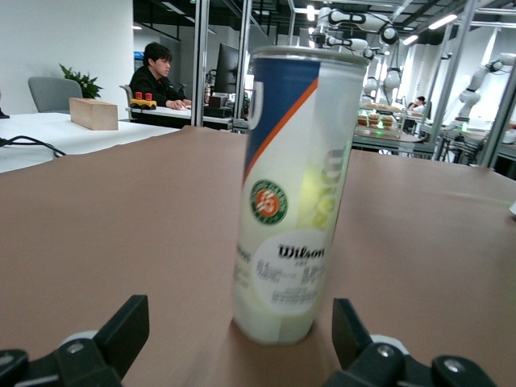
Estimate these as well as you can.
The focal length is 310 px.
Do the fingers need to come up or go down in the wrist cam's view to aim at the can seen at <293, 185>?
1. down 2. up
2
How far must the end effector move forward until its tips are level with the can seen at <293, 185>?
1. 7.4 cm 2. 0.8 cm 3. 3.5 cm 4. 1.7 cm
3
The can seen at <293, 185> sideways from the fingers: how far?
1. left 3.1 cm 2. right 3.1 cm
2
